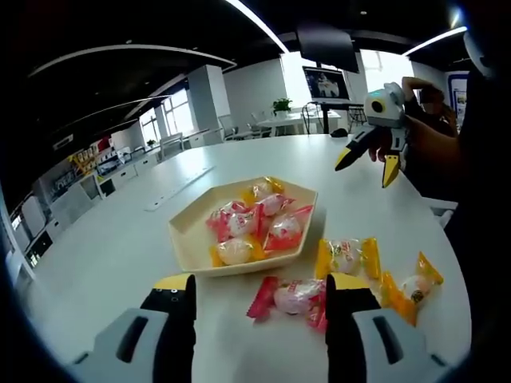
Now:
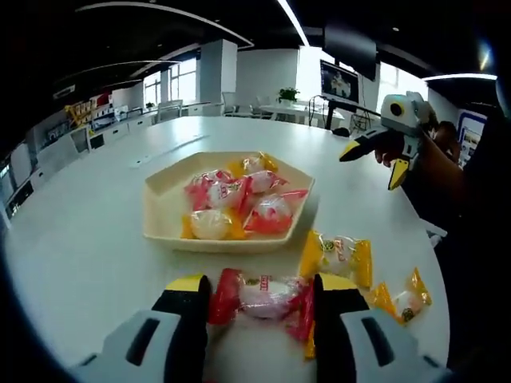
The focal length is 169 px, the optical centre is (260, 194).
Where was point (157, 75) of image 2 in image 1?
[151, 112]
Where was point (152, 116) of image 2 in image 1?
[156, 153]
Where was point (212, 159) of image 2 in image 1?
[225, 192]
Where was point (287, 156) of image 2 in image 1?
[291, 172]
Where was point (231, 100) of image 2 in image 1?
[229, 123]
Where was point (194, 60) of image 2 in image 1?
[184, 90]
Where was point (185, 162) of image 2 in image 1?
[201, 199]
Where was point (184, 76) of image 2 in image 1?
[177, 108]
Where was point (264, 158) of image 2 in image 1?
[270, 182]
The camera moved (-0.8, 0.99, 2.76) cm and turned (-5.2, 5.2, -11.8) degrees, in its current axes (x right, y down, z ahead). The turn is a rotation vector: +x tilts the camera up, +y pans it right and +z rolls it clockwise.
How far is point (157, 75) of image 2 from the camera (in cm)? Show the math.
In image 1: (151, 112)
Lens distortion: too large to triangulate
Depth by eye ≈ 408.3 cm
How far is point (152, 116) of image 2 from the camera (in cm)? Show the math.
In image 1: (156, 153)
Lens distortion: too large to triangulate
Depth by eye ≈ 189.2 cm
